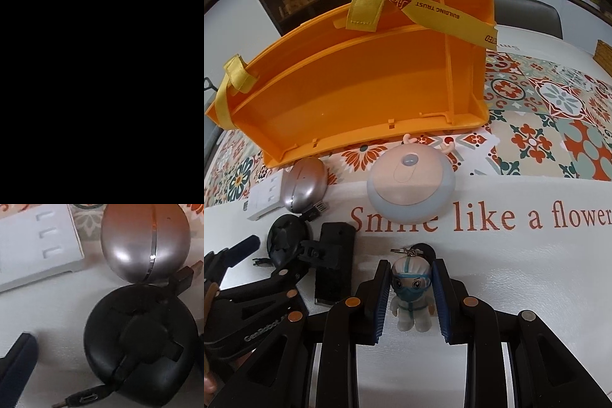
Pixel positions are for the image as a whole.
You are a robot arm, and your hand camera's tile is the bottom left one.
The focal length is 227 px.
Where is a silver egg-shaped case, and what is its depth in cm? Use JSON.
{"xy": [144, 239], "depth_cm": 11.4}
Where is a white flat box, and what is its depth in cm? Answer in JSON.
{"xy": [24, 252], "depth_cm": 12.4}
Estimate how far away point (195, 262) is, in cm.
14.0
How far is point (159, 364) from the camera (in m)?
0.09
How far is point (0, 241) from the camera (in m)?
0.13
